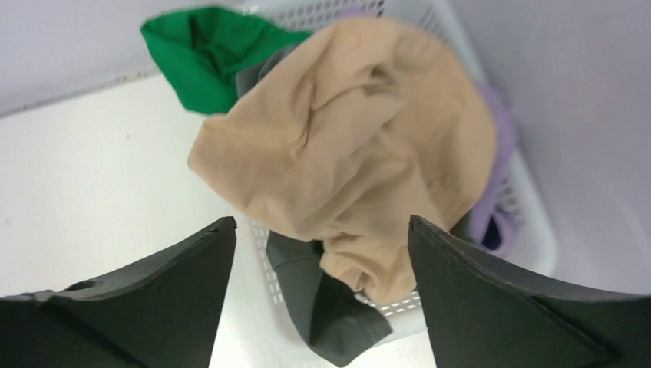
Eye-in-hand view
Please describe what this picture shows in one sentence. The picture shows two dark gripper fingers above a white basket holding beige, green, dark grey and purple fabric items, set on a white surface.
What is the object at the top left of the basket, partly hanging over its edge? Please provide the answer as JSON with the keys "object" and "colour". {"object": "cloth", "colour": "green"}
Check: the white basket at (530, 208) nearer than 30 inches to camera? True or false? true
depth from camera for the spot at (345, 146)
Roughly is fine. ~9 inches
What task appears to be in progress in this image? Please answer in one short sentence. The gripper appears to be handling fabric items at a basket.
